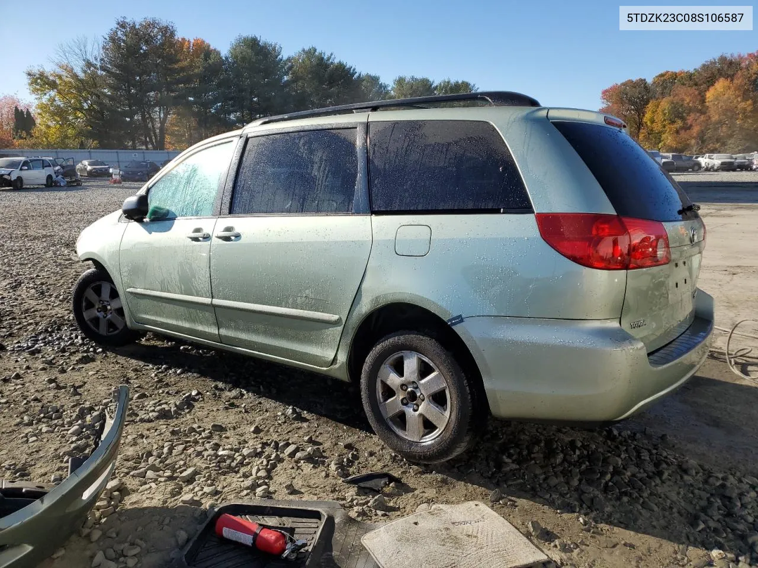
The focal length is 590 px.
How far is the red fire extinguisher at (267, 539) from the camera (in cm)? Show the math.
Edge pixels: (215, 523), (303, 551)
Actual span ≈ 38.6 cm
Span in the image = √((303 − 215)² + (551 − 523)²) = 92 px
Depth = focal length × actual span ÷ span in the image = 590 × 38.6 ÷ 92 = 247.5 cm
